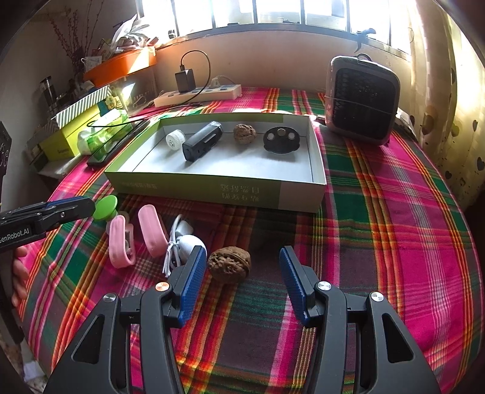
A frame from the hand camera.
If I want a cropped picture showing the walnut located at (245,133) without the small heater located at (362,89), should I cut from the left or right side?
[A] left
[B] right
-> B
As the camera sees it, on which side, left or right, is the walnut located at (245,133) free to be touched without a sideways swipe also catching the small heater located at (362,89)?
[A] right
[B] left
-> B
